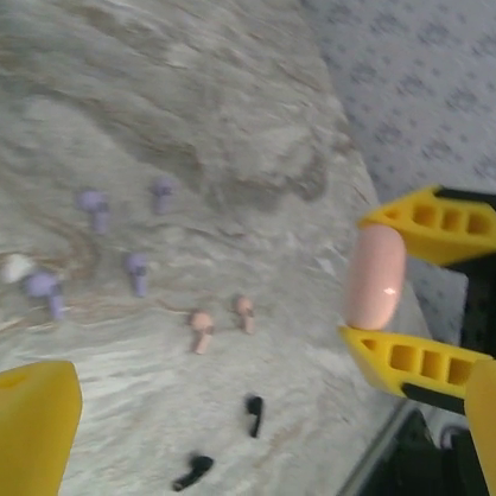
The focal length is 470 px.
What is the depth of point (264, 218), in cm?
50.5
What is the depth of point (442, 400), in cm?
19.0
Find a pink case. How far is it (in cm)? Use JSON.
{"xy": [376, 264], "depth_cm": 20.0}
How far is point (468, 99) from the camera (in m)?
0.727
